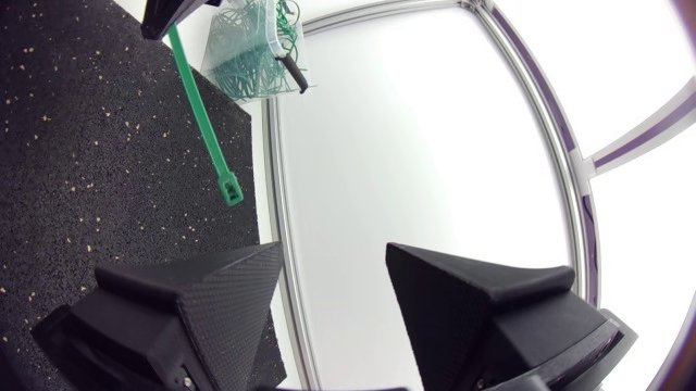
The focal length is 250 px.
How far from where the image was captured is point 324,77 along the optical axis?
68.7 centimetres

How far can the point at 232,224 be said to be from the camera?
15.85 inches

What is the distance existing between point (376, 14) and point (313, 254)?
76.8 centimetres

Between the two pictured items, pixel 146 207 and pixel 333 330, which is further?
pixel 333 330

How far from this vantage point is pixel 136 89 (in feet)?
0.74

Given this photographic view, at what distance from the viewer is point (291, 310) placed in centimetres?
52.4

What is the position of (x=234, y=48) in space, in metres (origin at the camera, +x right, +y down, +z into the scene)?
(-0.187, -0.244, 0.370)

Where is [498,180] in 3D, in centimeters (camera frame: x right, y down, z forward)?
(39.0, -0.6, 51.0)

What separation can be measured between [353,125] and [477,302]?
612mm

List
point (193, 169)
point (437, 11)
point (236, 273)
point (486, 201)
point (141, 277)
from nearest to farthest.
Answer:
point (141, 277)
point (236, 273)
point (193, 169)
point (486, 201)
point (437, 11)

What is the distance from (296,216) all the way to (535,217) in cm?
61.2

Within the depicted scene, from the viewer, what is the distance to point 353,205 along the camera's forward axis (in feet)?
1.92

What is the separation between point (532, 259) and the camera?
1.461 ft

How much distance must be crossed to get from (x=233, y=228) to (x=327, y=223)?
0.811ft

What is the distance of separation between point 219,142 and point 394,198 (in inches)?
15.61

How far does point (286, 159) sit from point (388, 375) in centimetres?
63.1

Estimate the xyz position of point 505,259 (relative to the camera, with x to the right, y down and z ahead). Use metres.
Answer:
(0.395, 0.179, 0.467)

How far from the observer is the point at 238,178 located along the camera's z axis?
0.46 meters

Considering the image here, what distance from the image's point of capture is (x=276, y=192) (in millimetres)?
594

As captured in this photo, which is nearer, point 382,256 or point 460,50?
point 382,256

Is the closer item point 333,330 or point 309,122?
point 333,330

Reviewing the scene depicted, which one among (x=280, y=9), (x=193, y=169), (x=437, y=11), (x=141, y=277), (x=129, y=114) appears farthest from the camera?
(x=437, y=11)

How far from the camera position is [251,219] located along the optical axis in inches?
18.59
